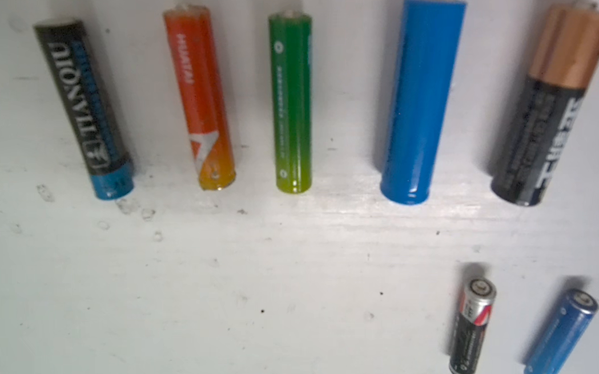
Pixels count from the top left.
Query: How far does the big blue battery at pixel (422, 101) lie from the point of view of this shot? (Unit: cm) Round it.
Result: 9 cm.
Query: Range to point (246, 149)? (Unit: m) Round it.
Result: 0.11 m.
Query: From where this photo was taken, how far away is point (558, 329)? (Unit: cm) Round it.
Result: 14 cm.
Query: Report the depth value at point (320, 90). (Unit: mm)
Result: 101 mm.
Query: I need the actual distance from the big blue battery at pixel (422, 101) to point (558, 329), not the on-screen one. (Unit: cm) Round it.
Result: 11 cm.
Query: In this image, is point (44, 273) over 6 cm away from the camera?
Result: Yes.
